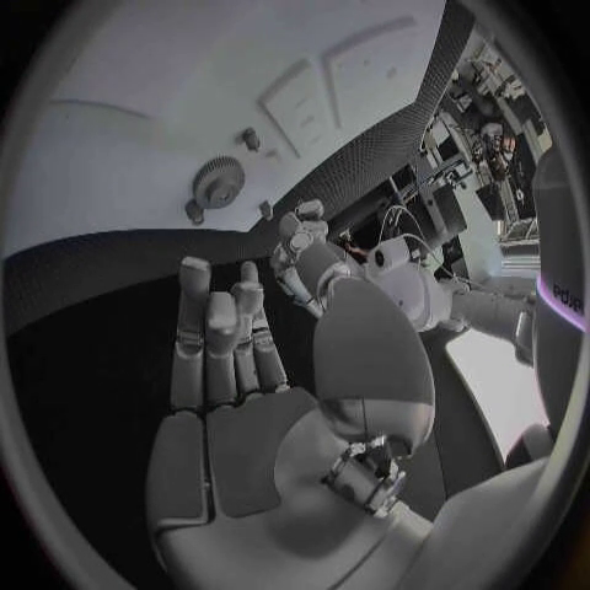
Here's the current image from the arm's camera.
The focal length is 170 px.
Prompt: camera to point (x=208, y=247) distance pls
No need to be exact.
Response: 297 millimetres

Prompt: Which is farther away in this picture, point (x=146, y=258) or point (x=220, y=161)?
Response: point (x=146, y=258)

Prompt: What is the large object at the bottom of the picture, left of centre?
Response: It is a robotic hand with its palm and fingers showing.

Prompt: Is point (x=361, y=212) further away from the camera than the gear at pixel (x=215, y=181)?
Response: yes

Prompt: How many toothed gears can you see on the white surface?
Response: There is one toothed gear on the white surface.

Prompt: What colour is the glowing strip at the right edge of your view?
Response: Purple

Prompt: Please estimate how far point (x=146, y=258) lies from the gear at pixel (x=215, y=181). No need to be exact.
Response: 151 millimetres

